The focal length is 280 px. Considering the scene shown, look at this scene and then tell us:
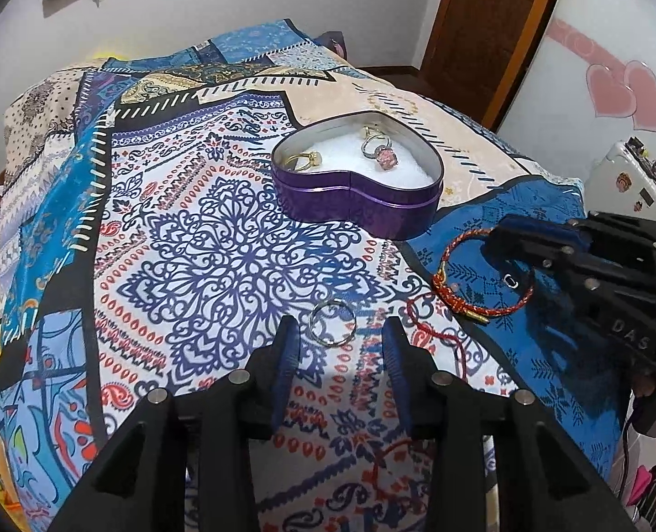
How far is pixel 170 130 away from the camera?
188 millimetres

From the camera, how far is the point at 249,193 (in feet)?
0.563

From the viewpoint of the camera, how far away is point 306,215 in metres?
0.158

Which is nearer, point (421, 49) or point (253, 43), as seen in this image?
point (253, 43)

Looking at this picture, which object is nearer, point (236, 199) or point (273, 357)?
point (273, 357)

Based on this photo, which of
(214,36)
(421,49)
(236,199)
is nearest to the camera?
(236,199)

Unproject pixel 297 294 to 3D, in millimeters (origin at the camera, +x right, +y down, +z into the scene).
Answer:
(-14, 14, 133)

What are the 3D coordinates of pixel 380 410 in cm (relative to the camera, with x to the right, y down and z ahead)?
(2.1, 5.9, 10.3)

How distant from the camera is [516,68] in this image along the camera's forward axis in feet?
2.251

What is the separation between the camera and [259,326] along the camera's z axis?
0.118 metres

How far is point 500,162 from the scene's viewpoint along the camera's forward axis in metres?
0.202

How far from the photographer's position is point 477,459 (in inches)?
1.71

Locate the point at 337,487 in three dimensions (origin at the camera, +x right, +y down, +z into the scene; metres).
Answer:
(0.002, 0.076, 0.074)

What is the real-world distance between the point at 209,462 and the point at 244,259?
106mm

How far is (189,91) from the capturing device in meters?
0.205

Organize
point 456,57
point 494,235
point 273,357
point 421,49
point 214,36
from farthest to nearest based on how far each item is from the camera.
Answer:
point 421,49
point 456,57
point 214,36
point 494,235
point 273,357

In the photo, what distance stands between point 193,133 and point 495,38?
1.873 m

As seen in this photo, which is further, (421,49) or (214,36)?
(421,49)

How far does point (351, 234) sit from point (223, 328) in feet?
0.277

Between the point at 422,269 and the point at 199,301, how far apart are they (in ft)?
0.378

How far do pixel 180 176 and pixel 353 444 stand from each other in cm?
18.3

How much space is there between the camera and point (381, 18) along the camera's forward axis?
48.80 inches

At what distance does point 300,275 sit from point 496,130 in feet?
4.144
